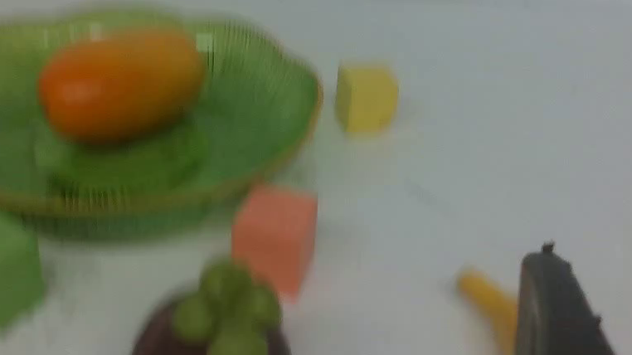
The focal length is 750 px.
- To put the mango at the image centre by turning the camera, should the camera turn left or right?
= left
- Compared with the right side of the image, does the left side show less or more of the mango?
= more
